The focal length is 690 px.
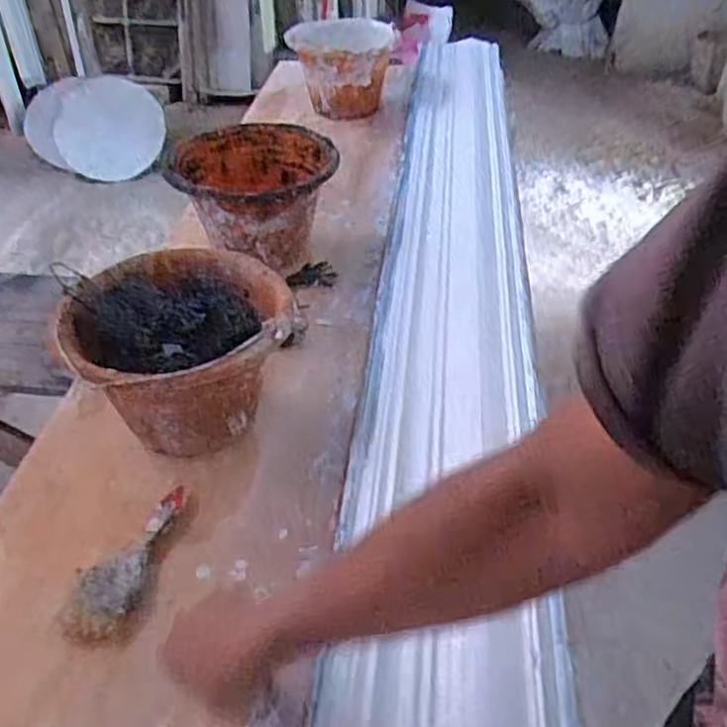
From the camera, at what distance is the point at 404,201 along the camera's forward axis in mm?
1161

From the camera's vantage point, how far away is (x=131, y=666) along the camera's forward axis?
605mm

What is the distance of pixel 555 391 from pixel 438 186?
0.893 metres

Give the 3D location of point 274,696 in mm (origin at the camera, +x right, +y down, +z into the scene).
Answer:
(-75, 281, 578)

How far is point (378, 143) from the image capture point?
1.429 m

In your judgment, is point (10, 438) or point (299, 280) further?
point (10, 438)

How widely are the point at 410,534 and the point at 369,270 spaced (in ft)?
2.394

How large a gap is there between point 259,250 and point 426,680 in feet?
2.336

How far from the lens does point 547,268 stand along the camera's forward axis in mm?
2588

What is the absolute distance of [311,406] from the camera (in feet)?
2.800

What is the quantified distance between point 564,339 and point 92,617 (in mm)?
1694

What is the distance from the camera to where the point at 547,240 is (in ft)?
9.162

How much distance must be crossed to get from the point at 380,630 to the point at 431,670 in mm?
122

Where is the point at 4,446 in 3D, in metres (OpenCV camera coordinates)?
(-0.737, 0.170, 1.408)

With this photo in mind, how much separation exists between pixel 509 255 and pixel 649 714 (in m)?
0.787

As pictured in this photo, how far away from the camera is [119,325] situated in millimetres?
717

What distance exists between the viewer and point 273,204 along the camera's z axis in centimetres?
99.1

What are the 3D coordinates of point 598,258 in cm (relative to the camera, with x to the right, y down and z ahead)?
(89.7, -40.2, 261.4)

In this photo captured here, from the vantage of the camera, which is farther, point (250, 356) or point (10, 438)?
point (10, 438)

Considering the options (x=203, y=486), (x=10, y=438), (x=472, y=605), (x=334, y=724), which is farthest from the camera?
(x=10, y=438)

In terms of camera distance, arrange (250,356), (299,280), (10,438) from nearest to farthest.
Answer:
(250,356)
(299,280)
(10,438)

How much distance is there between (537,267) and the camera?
258.8 cm

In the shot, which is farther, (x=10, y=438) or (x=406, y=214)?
(x=10, y=438)
